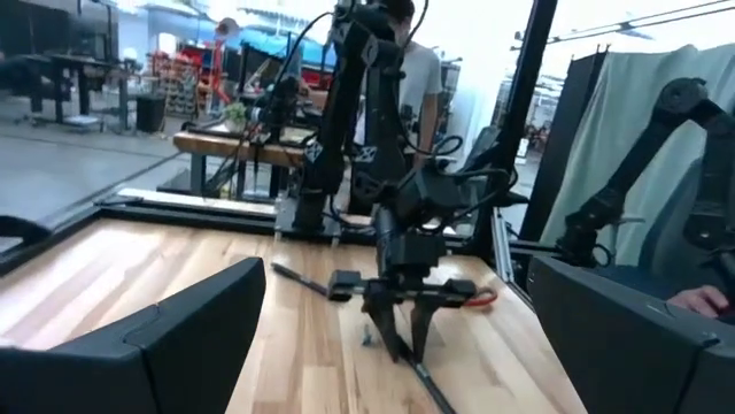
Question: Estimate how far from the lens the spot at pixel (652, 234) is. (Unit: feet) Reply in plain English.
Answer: Approximately 5.8 feet.

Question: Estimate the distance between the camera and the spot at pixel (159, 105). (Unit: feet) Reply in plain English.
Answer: Approximately 16.6 feet.

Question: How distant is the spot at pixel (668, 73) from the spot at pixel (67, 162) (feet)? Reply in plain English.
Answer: Estimated: 17.2 feet.

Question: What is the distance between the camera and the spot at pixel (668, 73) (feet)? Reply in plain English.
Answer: 7.2 feet from the camera.

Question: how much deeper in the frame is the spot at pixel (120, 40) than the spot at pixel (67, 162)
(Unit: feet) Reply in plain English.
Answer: Something like 2.8 feet.

